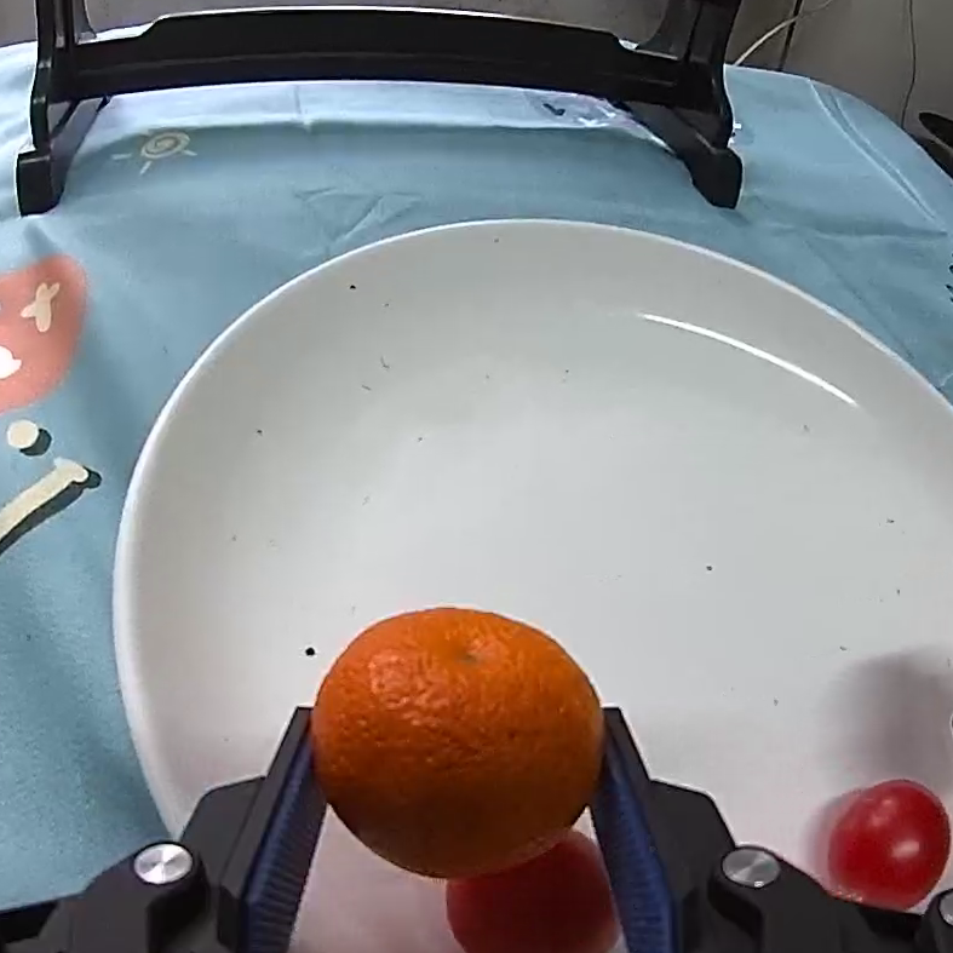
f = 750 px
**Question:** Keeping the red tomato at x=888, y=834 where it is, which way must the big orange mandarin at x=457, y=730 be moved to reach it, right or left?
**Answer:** right

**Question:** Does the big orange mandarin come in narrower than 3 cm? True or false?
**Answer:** false

